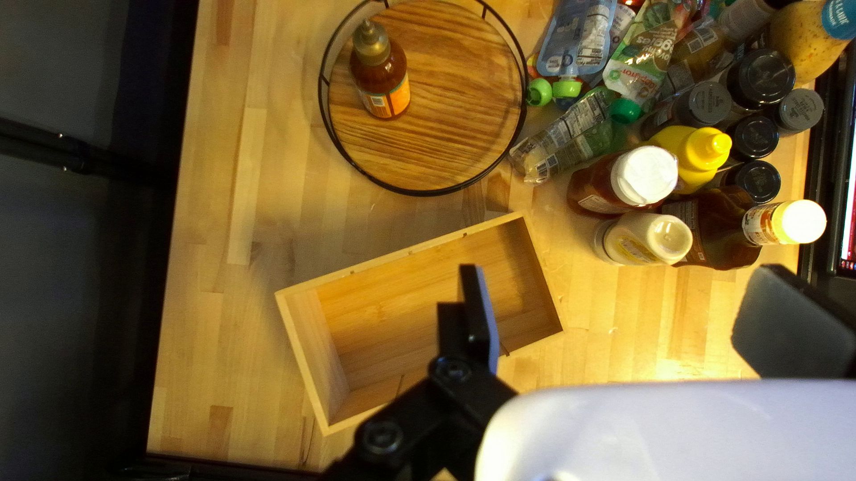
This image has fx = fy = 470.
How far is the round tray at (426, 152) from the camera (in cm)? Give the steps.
Physical size ≈ 24.3 cm
Edges: (318, 97), (524, 97)
Size in pixels = 524 − 318 = 206 px
Distance = focal length × physical size / size in pixels = 470 × 24.3 / 206 = 55.4 cm
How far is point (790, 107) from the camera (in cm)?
45.6
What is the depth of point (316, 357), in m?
0.48
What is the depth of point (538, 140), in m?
0.54
